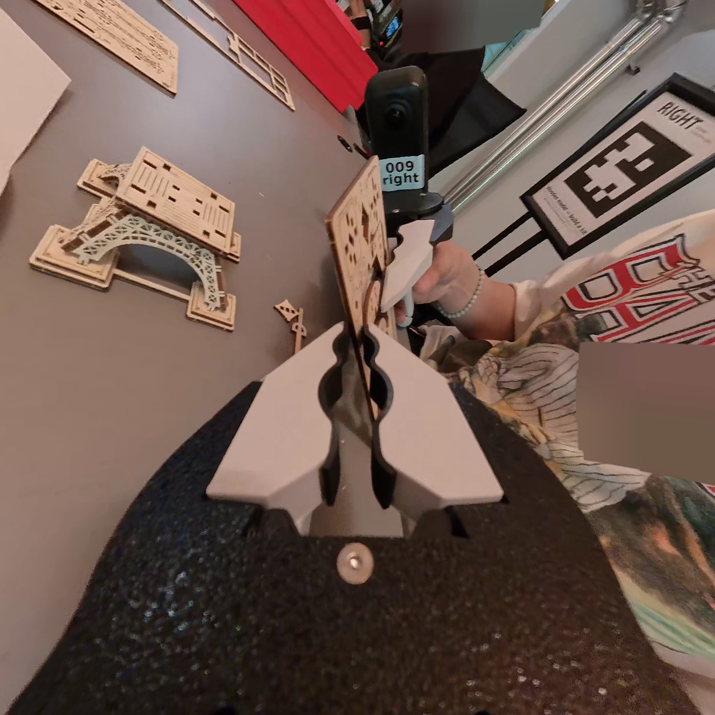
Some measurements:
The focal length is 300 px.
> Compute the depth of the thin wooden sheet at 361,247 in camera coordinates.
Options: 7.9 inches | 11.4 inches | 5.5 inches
5.5 inches
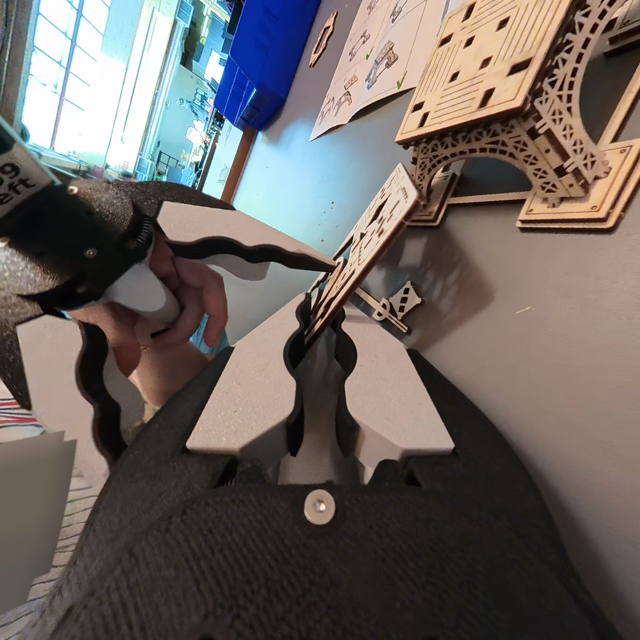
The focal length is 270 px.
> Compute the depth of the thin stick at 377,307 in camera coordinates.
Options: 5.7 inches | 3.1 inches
5.7 inches
